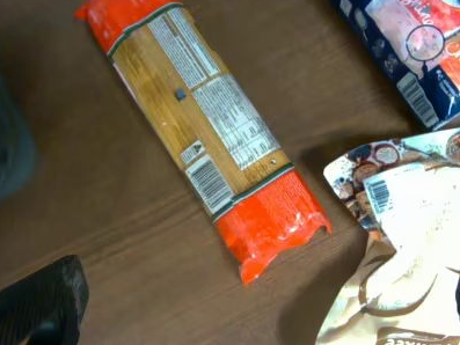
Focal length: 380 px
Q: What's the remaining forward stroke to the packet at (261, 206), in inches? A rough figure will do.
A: 7 in
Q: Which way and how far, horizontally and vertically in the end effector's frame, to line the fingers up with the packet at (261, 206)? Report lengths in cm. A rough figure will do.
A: left by 1 cm / down by 10 cm
